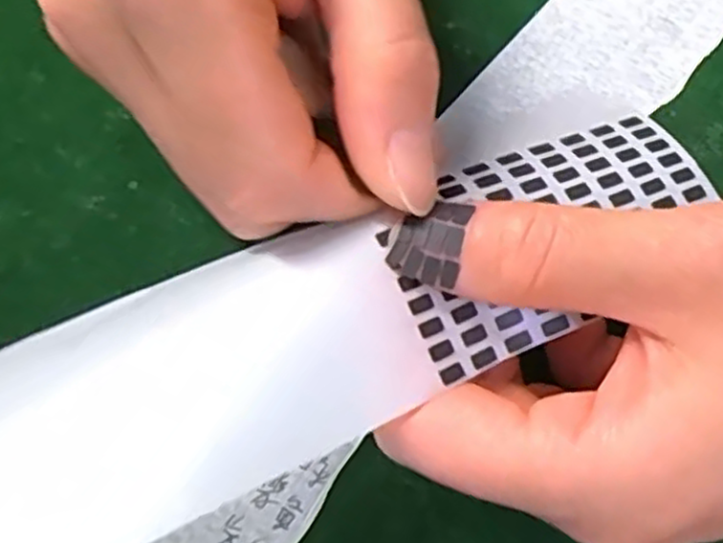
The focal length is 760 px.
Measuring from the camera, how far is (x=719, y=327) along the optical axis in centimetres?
11.7

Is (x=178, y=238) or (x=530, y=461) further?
(x=178, y=238)

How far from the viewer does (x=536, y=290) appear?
0.433 feet

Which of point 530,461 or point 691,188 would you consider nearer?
point 530,461

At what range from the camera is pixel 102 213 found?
0.23 m

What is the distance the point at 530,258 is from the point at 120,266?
0.14 m

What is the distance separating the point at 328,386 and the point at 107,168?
0.13 metres

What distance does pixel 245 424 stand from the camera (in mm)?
138

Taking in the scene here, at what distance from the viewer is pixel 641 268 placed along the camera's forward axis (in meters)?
0.12

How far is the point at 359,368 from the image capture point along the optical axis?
5.57 inches

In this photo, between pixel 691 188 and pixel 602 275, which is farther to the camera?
pixel 691 188

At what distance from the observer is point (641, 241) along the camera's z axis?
12.3 centimetres

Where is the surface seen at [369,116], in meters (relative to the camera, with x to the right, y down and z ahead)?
(0.002, -0.029, 0.141)

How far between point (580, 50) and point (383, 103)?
0.360 feet

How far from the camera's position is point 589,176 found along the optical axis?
0.16m

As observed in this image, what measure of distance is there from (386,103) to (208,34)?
1.29 inches

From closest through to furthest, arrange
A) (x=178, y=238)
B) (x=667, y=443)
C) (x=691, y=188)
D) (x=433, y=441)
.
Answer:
(x=667, y=443) < (x=433, y=441) < (x=691, y=188) < (x=178, y=238)

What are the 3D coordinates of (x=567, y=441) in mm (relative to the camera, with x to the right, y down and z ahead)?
(35, 29, 126)

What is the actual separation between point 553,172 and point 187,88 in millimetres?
76

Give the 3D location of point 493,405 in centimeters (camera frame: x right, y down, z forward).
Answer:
(2.4, 2.4, 13.6)

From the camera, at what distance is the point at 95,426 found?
143 mm

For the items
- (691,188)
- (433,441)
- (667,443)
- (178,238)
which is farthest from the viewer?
(178,238)

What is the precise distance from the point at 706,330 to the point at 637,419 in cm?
1.9
